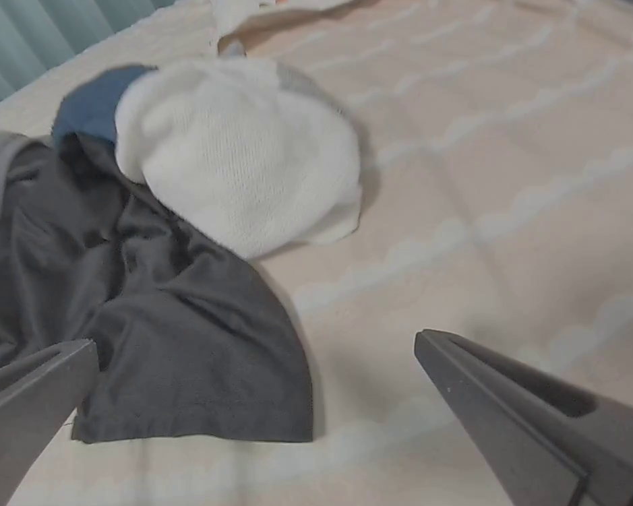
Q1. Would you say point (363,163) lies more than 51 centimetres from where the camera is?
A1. no

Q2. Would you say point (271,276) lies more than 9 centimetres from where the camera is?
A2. yes

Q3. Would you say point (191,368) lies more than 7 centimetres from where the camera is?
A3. yes

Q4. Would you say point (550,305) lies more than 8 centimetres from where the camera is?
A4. yes

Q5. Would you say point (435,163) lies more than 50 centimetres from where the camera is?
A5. no

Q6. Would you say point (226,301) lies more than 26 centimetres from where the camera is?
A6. no

